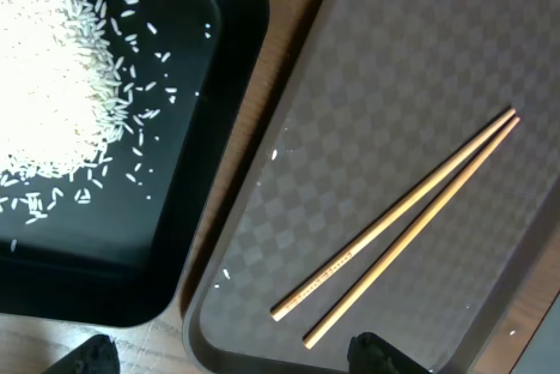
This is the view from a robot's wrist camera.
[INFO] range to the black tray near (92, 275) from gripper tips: 0.158 m.
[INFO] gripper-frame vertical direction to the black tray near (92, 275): Down.
